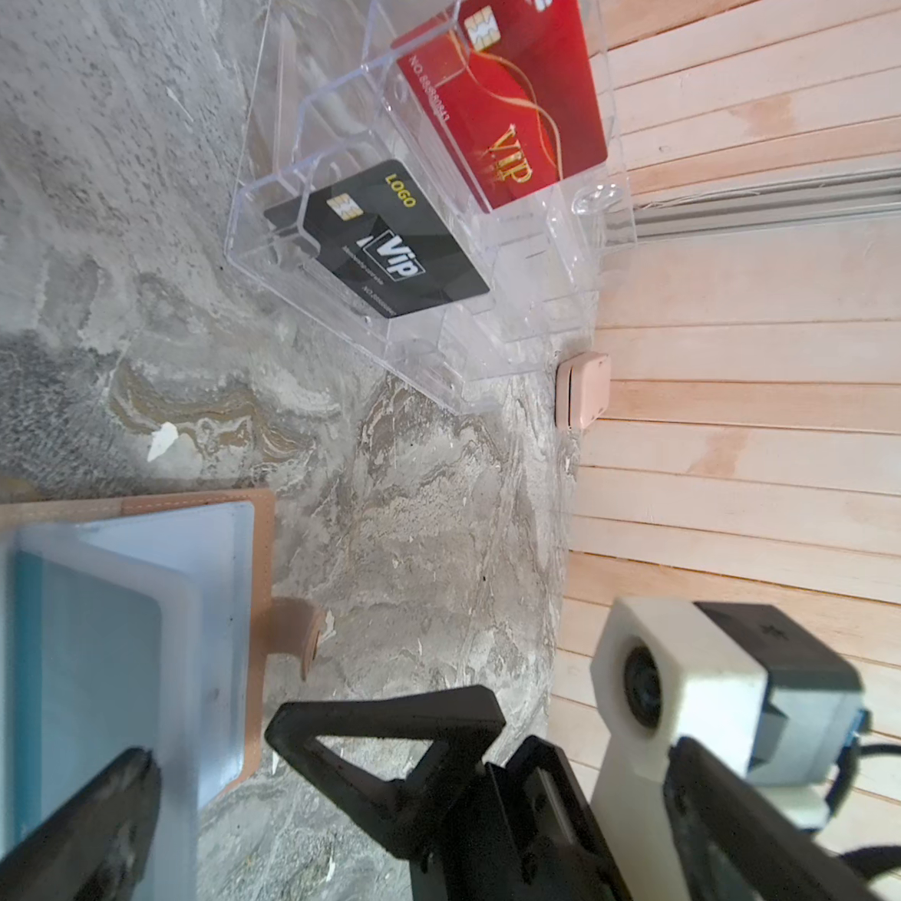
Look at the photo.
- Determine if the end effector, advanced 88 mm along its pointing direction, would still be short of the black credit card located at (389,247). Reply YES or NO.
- YES
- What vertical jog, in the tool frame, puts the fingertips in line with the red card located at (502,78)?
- It's 119 mm up in the gripper's frame.
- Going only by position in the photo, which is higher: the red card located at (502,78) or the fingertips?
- The red card located at (502,78) is higher in the photo.
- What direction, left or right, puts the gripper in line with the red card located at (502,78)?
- Pretty sure it's right.
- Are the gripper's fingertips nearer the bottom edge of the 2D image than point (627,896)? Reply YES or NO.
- NO.
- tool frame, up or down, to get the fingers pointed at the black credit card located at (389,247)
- Move up.
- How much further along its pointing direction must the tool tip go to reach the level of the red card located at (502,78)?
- 144 mm or so.
